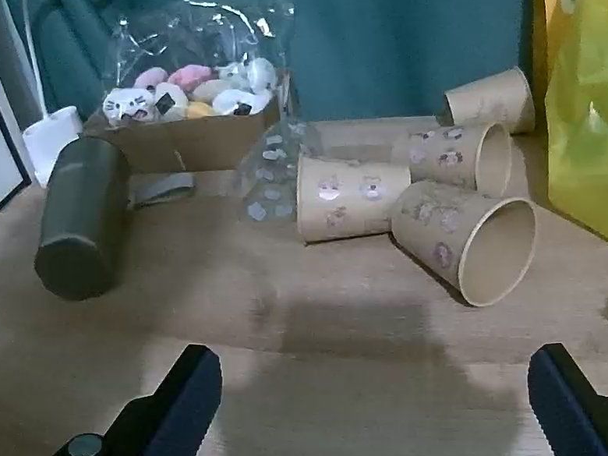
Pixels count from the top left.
Q1. I'm curious, is the cup narrower than 2.5 centimeters?
a) No
b) Yes
A1. a)

Q2. Right or left? Which way must the cup be moved for it to appear horizontally centred in the photo?
a) left
b) right
A2. a)

